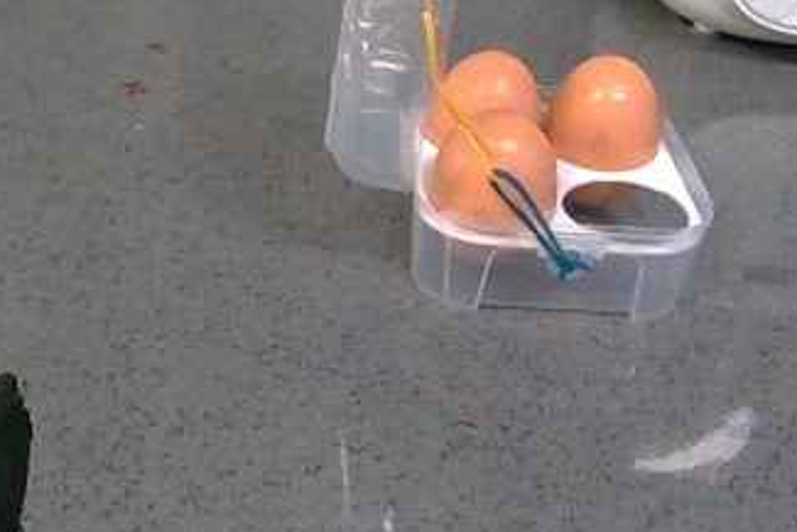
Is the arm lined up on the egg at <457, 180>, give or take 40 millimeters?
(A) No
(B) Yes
A
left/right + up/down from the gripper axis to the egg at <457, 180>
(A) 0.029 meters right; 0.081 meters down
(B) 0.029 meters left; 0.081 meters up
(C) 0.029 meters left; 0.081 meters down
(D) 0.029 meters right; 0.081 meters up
A
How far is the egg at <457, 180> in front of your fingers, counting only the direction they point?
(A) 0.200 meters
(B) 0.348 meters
A
